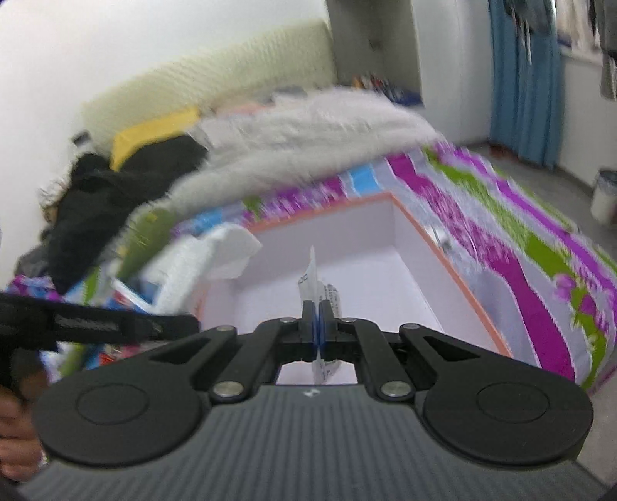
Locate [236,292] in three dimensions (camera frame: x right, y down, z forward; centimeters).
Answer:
(-14.1, 9.7, 49.7)

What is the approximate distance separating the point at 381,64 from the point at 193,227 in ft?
6.277

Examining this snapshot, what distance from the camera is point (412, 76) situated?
1611mm

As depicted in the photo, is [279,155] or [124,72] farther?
[124,72]

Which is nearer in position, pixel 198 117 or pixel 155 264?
pixel 155 264

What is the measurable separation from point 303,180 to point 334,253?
0.921 ft

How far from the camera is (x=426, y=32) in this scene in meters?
1.351

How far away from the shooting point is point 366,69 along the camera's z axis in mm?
1821

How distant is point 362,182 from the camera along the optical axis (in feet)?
2.298

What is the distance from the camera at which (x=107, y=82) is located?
1412mm

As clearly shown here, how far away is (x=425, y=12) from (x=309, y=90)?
0.953 m

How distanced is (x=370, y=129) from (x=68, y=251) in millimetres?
1007

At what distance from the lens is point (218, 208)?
2.263ft

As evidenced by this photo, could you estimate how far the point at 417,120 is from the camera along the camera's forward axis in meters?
1.000

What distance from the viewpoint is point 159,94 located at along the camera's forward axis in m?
1.540

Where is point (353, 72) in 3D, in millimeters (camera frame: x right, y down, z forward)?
(282, -1204, 1808)

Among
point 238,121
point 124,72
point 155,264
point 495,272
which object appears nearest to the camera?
point 495,272

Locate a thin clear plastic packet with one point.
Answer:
(313, 278)
